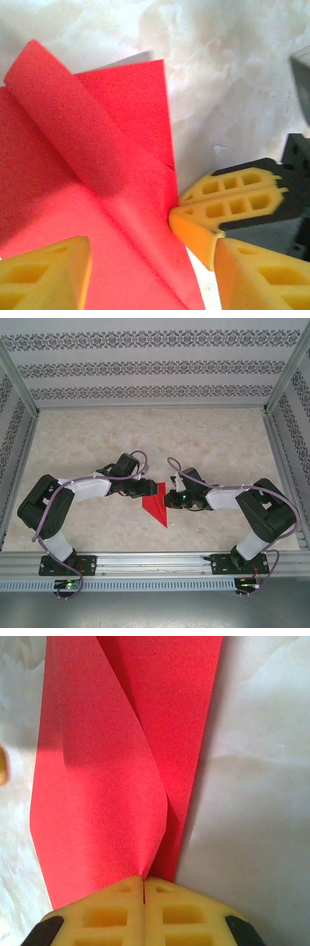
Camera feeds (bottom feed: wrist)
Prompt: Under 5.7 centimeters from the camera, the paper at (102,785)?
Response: no

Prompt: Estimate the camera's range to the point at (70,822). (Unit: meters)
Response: It's about 0.117 meters away.

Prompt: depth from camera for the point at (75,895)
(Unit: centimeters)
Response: It's 12.0 centimeters away.

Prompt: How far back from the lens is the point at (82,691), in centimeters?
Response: The camera is 9.8 centimeters from the point at (82,691).

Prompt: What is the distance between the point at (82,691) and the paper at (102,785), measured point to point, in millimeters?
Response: It's about 37 millimeters.

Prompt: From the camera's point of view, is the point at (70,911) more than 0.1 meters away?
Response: no

